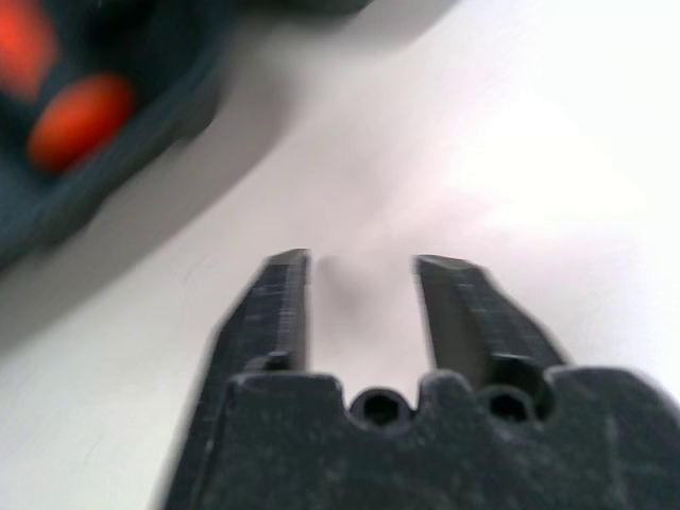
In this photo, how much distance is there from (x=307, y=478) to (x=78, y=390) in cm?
10.9

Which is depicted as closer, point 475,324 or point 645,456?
point 645,456

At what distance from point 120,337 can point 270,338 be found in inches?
3.29

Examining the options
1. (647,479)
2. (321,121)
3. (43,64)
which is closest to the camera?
(647,479)

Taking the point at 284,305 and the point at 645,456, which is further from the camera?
the point at 284,305

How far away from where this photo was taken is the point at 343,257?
132 mm

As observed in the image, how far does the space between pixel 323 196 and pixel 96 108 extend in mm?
70

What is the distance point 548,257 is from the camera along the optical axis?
130 millimetres

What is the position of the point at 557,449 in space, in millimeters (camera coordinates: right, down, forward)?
(28, 25, 53)

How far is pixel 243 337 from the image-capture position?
0.07 meters

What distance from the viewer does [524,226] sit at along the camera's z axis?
132 mm

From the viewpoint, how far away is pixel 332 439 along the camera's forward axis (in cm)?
5.3

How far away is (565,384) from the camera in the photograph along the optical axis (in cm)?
6.0

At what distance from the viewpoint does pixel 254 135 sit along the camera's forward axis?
0.14m

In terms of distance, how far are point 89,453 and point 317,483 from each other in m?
0.11

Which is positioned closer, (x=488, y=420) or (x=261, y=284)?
(x=488, y=420)

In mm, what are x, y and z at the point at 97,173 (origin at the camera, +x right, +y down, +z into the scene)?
(-64, -21, 111)

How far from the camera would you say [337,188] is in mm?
137

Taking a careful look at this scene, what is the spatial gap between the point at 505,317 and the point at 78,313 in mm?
124

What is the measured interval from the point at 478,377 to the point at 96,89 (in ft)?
0.40

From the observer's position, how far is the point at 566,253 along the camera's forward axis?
5.13 inches

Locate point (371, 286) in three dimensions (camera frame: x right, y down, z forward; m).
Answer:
(0.011, 0.010, 0.130)

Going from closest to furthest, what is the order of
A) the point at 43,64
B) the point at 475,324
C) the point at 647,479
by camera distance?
the point at 647,479 < the point at 475,324 < the point at 43,64
